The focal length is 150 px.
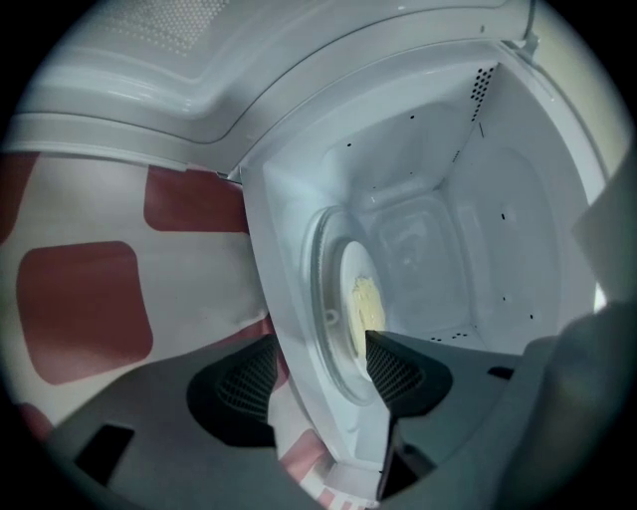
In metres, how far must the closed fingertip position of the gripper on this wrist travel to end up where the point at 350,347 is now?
0.03

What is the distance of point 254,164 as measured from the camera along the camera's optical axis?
96 millimetres

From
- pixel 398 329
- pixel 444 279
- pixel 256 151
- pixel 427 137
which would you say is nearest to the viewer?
pixel 256 151

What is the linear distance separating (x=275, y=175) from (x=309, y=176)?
3.9 cm

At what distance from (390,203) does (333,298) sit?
0.802 feet

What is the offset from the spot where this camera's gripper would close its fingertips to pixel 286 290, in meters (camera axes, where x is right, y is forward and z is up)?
(-0.030, -0.017, 0.033)

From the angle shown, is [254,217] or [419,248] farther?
[419,248]

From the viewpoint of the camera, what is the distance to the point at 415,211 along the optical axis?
0.853 feet

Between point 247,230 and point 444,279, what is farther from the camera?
point 444,279

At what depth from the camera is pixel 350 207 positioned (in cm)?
24.7

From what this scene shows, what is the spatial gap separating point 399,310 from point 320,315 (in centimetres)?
26.0

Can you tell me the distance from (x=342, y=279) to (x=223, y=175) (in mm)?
130

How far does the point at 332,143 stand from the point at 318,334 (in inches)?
5.36

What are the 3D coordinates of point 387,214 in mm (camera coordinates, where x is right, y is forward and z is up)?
(139, 289, 92)

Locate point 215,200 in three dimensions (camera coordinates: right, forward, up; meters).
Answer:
(-0.086, 0.105, 0.048)

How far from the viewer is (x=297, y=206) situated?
0.388 ft

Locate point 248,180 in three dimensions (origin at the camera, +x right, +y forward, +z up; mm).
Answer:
(-56, 102, 61)

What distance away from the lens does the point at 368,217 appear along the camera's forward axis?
0.983 feet

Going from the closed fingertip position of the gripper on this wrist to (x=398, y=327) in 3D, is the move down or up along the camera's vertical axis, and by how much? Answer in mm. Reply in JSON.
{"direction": "down", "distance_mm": 93}

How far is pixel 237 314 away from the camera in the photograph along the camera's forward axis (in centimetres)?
10.1

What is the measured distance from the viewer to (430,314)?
0.26 metres

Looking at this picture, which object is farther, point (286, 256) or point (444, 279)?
point (444, 279)

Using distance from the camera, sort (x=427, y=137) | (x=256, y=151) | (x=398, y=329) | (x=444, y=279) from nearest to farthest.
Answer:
(x=256, y=151), (x=427, y=137), (x=444, y=279), (x=398, y=329)

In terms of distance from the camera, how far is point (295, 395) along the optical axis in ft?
0.37

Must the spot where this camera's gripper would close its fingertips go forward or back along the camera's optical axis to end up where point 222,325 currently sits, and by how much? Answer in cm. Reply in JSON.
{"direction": "back", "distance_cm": 2.1}

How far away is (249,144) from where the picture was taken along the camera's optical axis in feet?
0.26
